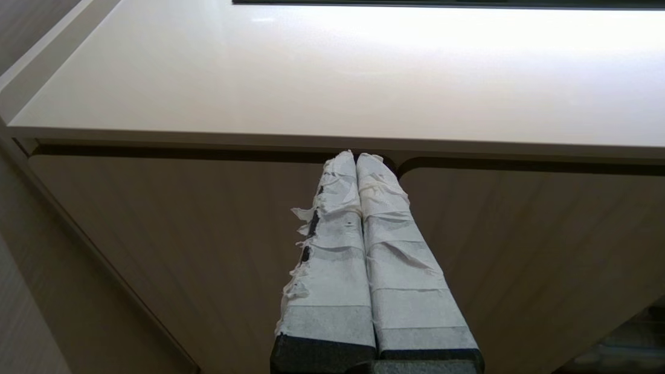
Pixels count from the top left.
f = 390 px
closed cabinet doors (x, y) = (x=176, y=241)
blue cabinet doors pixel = not in frame
